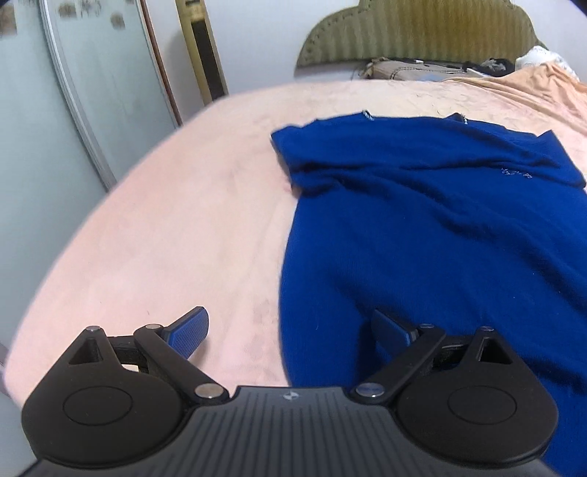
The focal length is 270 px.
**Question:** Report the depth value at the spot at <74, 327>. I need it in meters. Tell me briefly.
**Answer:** Estimated at 0.190 m.

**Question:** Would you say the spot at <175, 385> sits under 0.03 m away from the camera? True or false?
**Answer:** false

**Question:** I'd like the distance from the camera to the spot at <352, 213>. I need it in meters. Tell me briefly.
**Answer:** Estimated at 0.245 m.

